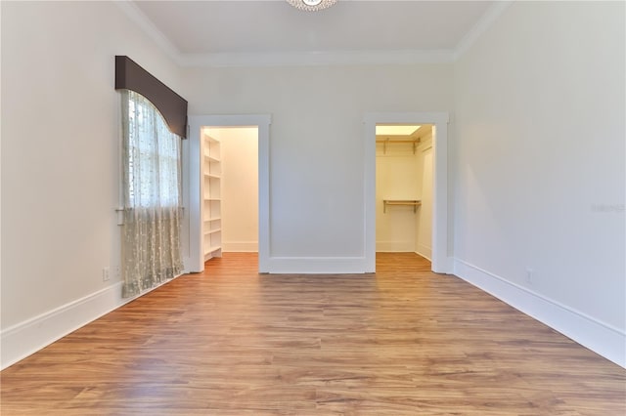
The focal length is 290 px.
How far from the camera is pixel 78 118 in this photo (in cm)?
224

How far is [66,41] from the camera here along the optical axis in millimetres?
2129

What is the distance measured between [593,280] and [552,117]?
4.02ft

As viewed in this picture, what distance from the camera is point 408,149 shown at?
5656mm

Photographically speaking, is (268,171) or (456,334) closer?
(456,334)

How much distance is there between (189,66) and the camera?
12.9 feet

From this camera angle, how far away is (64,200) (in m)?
2.11

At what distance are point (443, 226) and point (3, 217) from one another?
4.23 m

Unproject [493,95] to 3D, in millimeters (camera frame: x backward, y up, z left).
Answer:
(-3008, 1183, -1889)

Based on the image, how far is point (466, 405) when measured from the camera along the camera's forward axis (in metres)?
1.33

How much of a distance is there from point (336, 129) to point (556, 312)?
297 cm

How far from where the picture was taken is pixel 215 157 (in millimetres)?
5180

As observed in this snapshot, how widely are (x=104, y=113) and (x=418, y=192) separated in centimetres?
497

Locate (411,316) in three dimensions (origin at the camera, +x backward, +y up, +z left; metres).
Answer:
(-2.39, -0.91, -0.82)

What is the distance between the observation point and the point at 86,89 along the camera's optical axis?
232 centimetres

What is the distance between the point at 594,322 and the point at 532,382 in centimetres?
79

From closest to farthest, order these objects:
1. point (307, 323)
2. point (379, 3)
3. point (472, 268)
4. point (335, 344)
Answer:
point (335, 344)
point (307, 323)
point (379, 3)
point (472, 268)

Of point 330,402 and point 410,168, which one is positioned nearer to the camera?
point 330,402

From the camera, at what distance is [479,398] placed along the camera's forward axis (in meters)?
1.38

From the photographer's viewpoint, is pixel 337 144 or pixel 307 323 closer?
pixel 307 323

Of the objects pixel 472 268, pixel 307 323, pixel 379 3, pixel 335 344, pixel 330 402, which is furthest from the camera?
pixel 472 268

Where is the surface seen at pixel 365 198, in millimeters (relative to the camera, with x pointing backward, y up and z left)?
(-3908, 126, -712)

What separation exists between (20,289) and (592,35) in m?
4.02
